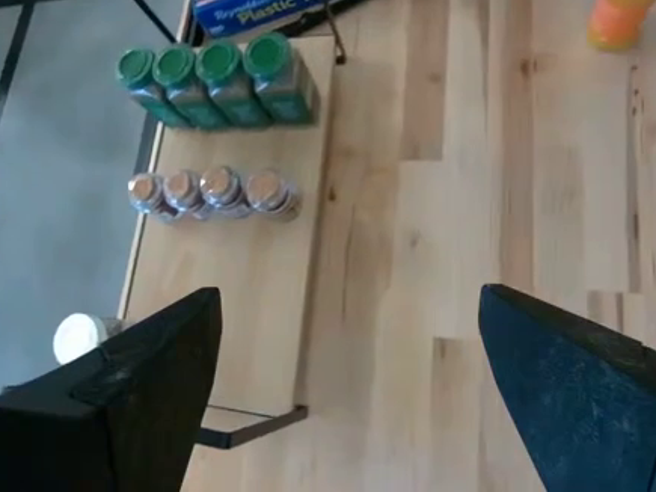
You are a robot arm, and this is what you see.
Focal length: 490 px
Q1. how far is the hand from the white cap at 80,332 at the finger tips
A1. 0.360 meters

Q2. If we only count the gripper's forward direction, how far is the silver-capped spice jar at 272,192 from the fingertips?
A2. 0.337 meters

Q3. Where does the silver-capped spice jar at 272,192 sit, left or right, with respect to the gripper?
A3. Left

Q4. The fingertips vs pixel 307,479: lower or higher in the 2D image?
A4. Higher

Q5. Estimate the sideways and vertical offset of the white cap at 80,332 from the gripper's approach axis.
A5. Left by 0.194 meters; down by 0.167 meters

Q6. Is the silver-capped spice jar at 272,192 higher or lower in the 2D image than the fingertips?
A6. Higher

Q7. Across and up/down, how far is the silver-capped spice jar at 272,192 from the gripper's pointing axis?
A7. Left by 0.037 meters; down by 0.070 meters

